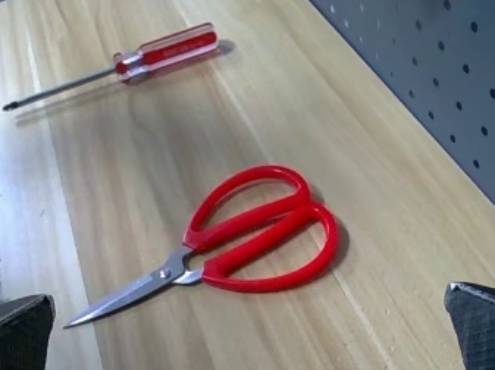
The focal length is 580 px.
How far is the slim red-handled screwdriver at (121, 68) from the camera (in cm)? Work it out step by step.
True size ≈ 18.1 cm
Edge pixels: (5, 111), (215, 34)
Apparent size = √((215 - 5)² + (111 - 34)²) = 224 px
Distance from the camera = focal length · true size / apparent size = 580 · 18.1 / 224 = 46.9 cm
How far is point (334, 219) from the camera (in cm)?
33.1
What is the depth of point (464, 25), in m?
0.297
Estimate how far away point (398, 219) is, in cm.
32.7
